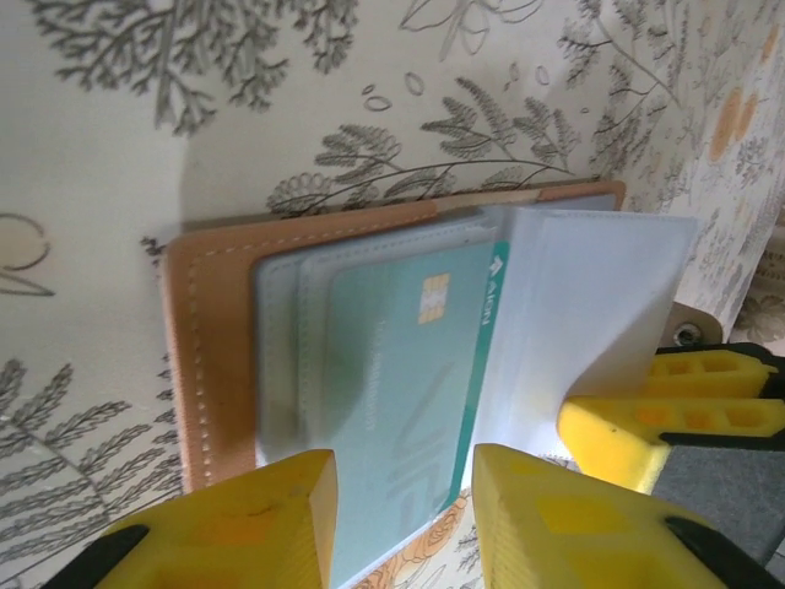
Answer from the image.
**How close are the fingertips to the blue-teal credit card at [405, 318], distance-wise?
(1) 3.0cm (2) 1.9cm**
1

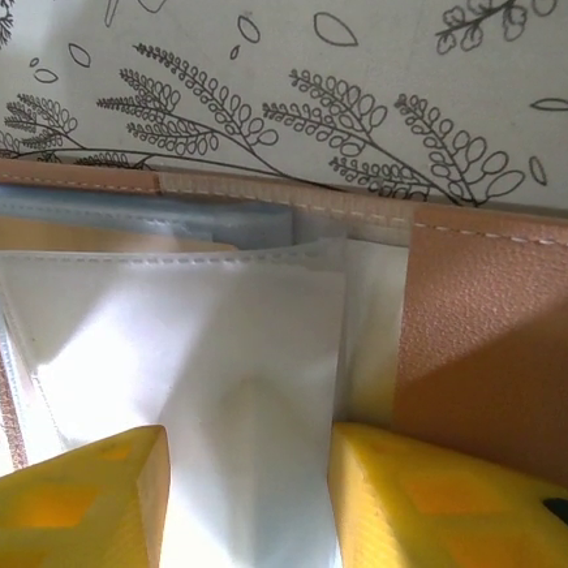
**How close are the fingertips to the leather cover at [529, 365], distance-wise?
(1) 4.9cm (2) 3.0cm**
1

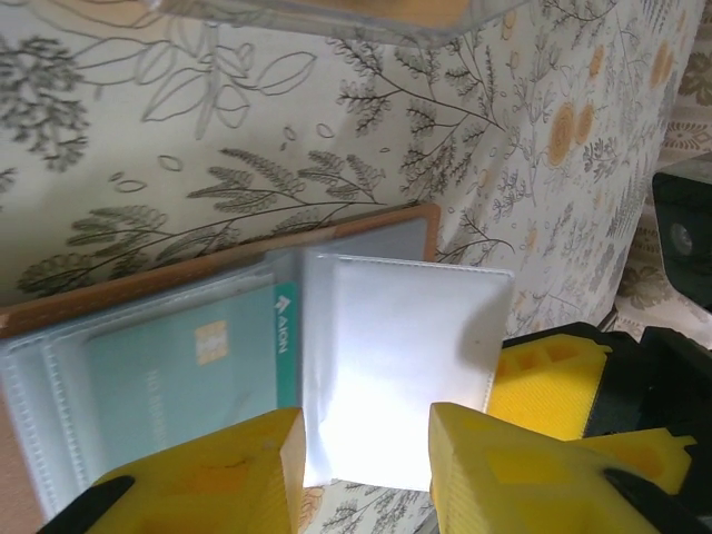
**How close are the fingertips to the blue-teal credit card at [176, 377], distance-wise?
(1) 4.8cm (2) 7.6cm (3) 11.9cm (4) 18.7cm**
1

